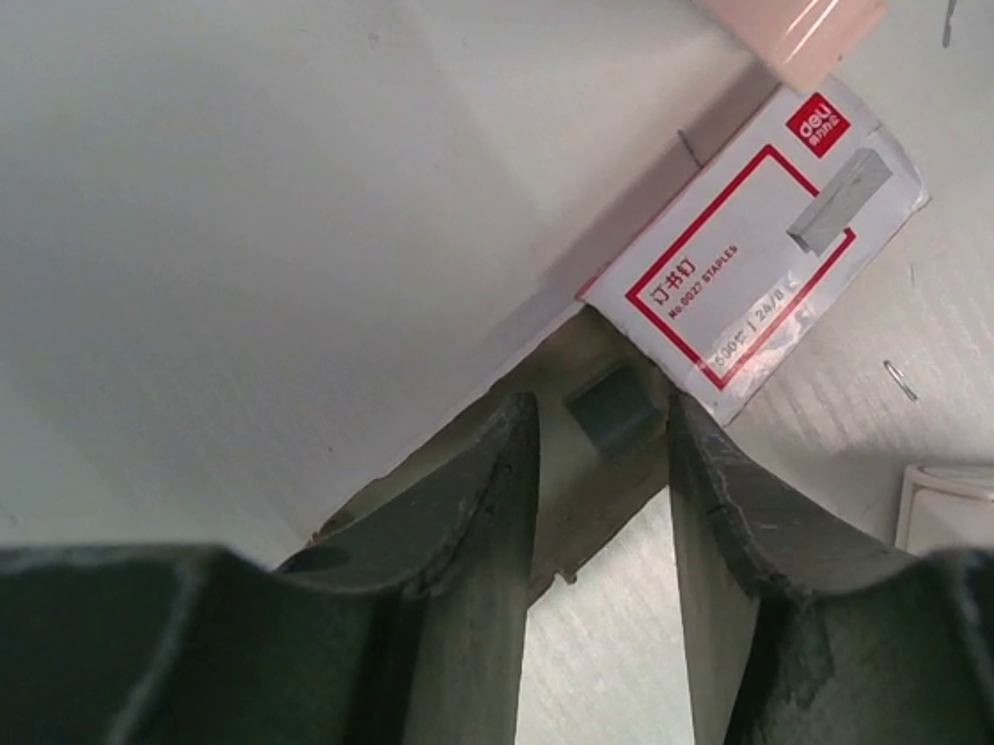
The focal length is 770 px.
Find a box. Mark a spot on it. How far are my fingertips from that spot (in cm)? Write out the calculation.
Where the fingertips would meet: pixel (602, 415), depth ≈ 14.9 cm
Box: pixel (746, 258), depth ≈ 15.0 cm
Forward = object depth - fingertip depth = 15.0 - 14.9 = 0.1 cm
Right of the fingertips ≈ 2.8 cm
Down from the fingertips ≈ -3.1 cm
Total distance = sqrt(forward^2 + right^2 + down^2) = sqrt(0.1^2 + 2.8^2 + (-3.1)^2) = 4.2 cm
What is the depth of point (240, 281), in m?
0.139
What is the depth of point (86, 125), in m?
0.131
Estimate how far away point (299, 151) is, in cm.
14.0
